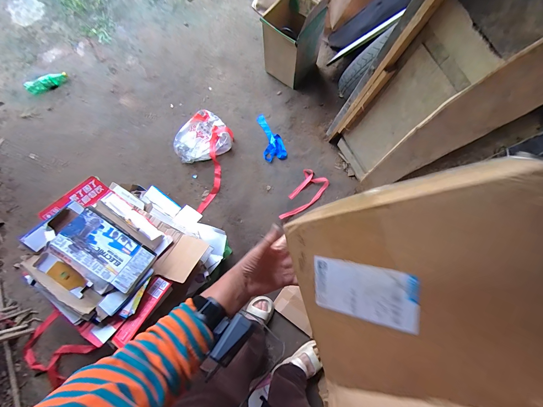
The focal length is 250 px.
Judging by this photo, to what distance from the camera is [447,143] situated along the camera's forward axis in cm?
68.6

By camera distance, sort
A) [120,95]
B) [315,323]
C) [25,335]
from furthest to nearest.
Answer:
[120,95] > [25,335] > [315,323]

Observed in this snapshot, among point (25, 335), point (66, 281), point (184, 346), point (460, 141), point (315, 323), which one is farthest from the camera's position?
point (25, 335)

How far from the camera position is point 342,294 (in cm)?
34.6

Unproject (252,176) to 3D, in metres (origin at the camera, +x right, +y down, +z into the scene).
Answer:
(-0.105, -0.147, 1.360)

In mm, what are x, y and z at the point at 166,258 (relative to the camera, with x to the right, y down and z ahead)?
(-442, 229, 1054)

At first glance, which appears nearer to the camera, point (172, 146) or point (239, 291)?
point (239, 291)

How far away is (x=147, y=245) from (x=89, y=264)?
0.20 m

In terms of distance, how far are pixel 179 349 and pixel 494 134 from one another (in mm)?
794

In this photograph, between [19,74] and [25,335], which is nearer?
[25,335]

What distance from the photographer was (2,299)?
1.24m

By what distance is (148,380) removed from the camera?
0.30 m

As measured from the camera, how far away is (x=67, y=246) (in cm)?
88.6

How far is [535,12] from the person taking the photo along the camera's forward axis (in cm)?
44.5

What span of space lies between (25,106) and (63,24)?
70.5 cm

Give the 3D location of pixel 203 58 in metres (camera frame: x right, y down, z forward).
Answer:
(-0.412, -0.875, 1.514)

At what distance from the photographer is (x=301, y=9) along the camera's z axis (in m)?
1.25

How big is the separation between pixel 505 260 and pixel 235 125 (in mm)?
1310

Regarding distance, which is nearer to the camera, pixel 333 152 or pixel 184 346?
pixel 184 346

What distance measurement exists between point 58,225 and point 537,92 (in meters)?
1.38

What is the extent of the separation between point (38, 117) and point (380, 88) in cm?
203.3

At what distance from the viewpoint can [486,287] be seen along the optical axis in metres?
0.26

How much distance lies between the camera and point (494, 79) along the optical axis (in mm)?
510
